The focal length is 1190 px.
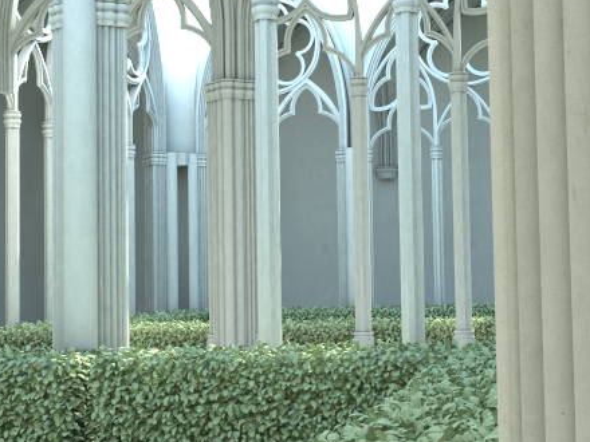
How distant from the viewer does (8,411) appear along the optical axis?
1001 centimetres

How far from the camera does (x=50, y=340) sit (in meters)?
16.6

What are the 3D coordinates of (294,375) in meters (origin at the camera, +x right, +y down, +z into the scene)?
(0.00, 1.25, 9.70)

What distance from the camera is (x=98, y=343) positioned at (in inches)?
427

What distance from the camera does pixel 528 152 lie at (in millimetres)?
1797

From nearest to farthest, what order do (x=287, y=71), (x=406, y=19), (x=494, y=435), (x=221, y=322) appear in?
(x=494, y=435)
(x=406, y=19)
(x=221, y=322)
(x=287, y=71)

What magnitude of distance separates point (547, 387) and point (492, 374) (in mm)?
5108

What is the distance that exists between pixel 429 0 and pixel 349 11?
10.0 metres

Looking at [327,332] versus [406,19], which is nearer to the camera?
[406,19]

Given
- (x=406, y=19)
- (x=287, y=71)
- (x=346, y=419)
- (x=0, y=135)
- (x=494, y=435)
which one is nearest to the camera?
(x=494, y=435)

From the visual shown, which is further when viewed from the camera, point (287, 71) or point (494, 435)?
point (287, 71)

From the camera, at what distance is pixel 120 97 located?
36.2 ft

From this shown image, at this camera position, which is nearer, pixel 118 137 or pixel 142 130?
pixel 118 137

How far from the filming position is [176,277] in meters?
24.0

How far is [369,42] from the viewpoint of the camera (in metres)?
15.3

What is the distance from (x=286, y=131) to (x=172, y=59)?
419cm

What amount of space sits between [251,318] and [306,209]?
13061mm

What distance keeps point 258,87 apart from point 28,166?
716 inches

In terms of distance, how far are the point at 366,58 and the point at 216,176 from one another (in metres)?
9.23

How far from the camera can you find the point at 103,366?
9.95 meters

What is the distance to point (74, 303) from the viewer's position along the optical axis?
10.7m

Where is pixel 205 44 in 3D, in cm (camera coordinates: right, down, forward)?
(-185, -371, 2530)

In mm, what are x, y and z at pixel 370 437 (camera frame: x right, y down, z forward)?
(265, 754, 4154)
